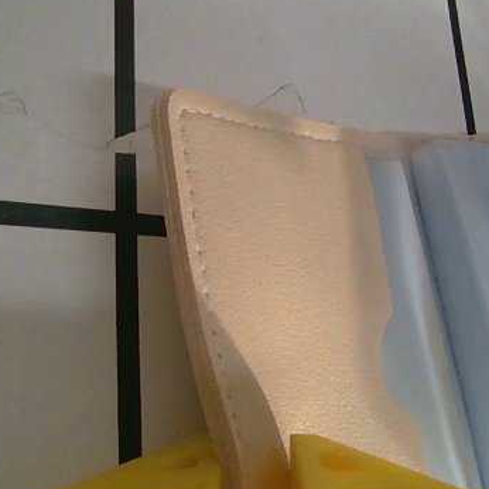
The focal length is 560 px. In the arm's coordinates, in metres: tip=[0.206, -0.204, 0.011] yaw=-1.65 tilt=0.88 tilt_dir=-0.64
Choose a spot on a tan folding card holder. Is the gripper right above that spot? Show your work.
Tan folding card holder: pixel (272, 212)
Spot straight below the gripper: (257, 461)
Gap right in the picture ~ 0.001 m
Gap up in the picture ~ 0.043 m
Picture right, in the arm's axes = (cos(yaw), sin(yaw)) = (cos(-1.65), sin(-1.65)) = (-0.079, -0.997)
Picture up, in the arm's axes = (-sin(yaw), cos(yaw)) = (0.997, -0.079)
Move = gap right * picture right + gap up * picture up = 0.001 * (-0.079, -0.997) + 0.043 * (0.997, -0.079) = (0.043, -0.004) m
Target = tip + move = (0.206, -0.204) + (0.043, -0.004) = (0.249, -0.208) m
Distance to move = sqrt(0.043**2 + (-0.004)**2) = 0.043 m
Lined up (within 0.02 m)? 0.043 >= 0.02, so no
